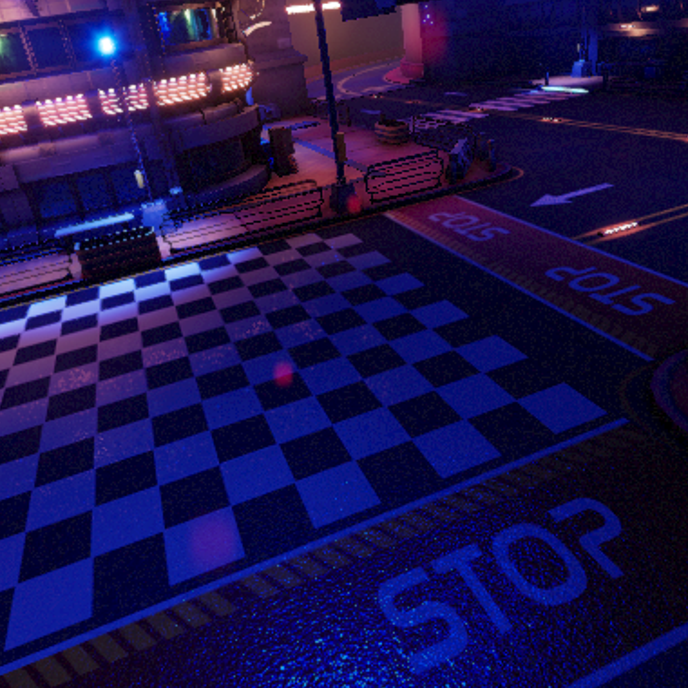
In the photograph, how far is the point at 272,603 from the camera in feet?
22.3

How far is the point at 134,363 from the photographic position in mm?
11923

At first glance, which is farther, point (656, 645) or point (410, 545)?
point (410, 545)

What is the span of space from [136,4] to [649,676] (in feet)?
64.8

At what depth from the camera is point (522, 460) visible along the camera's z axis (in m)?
8.18

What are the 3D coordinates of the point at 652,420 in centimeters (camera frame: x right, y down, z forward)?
(433, 102, 852)

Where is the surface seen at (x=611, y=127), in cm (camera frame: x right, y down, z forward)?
(1142, -939, 2434)

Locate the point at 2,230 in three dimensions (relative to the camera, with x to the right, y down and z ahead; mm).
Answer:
(-11559, -3885, 18840)

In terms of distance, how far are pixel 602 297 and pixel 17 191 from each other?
1779 cm

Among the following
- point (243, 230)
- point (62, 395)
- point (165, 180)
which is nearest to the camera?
point (62, 395)

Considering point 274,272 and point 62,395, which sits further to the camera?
point 274,272

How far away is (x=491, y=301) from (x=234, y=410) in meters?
5.78

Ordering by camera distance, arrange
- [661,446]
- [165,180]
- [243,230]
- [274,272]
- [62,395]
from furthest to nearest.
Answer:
1. [165,180]
2. [243,230]
3. [274,272]
4. [62,395]
5. [661,446]

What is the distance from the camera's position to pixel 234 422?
9.73 m

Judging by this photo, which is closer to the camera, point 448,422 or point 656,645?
point 656,645

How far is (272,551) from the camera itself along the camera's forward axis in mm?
7403

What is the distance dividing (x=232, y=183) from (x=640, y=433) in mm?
16738

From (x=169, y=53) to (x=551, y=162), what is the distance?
1404 centimetres

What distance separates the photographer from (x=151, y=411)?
10.3m

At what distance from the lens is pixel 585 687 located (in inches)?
224

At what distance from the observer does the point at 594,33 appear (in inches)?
1396

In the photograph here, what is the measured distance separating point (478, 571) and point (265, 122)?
122 feet

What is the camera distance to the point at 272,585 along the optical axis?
6.98m
